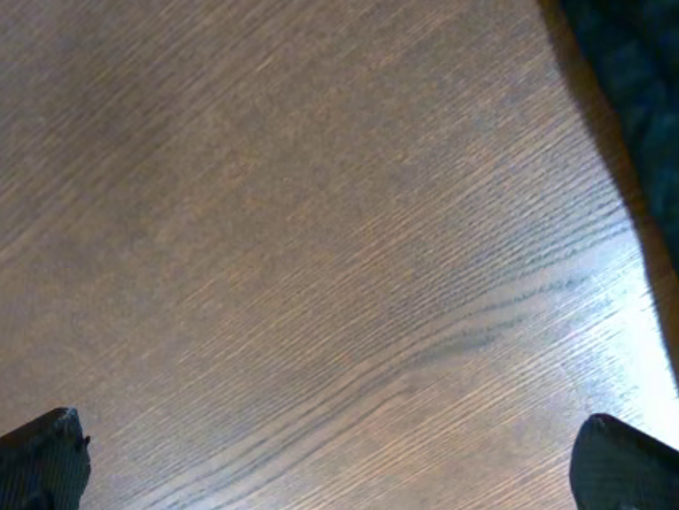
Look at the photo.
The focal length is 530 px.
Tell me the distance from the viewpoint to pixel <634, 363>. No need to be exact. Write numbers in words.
twenty-six centimetres
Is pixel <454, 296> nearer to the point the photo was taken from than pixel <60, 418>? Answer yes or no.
no
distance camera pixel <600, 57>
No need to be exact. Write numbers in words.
twenty-two centimetres
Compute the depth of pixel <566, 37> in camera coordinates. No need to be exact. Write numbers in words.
twenty-three centimetres
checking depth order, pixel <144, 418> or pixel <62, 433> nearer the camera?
pixel <62, 433>
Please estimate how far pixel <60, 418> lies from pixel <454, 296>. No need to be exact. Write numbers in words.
twenty centimetres
